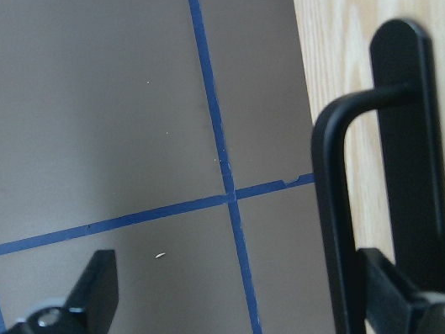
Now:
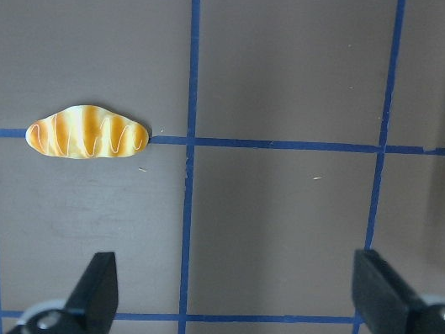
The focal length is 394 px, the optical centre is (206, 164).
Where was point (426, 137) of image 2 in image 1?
[282, 167]
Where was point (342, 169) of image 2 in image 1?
[190, 235]
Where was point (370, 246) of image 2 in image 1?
[259, 319]
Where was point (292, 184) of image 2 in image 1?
[131, 271]
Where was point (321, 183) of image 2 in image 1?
[169, 260]
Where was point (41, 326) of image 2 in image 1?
on the gripper
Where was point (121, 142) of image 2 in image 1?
out of view
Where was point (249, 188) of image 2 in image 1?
hidden
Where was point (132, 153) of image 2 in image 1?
out of view
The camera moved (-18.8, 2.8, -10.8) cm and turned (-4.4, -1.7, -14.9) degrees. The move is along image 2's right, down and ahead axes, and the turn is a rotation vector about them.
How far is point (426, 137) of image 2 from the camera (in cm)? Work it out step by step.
In image 1: (282, 167)
Lens distortion: small
Without the rotation = (282, 167) rotated by (4.4, 1.7, 14.9) degrees = (295, 158)
Parallax in x = 295 - 426 = -131 px
Pixels from centre = 295 - 206 = 89 px
Depth = (focal length · move right - pixels from centre · move ahead) / parallax = (394 · (-18.8) - 89 · (-10.8)) / (-131) = (-7407.2 - (-961.2)) / (-131) = -6446 / (-131) = 49.2 cm
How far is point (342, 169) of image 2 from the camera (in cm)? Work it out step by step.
In image 1: (190, 235)
Lens distortion: small
Without the rotation = (190, 235) rotated by (4.4, 1.7, 14.9) degrees = (188, 199)
Parallax in x = 188 - 342 = -154 px
Pixels from centre = 188 - 206 = -18 px
Depth = (focal length · move right - pixels from centre · move ahead) / parallax = (394 · (-18.8) - (-18) · (-10.8)) / (-154) = (-7407.2 - 194.4) / (-154) = -7601.6 / (-154) = 49.4 cm
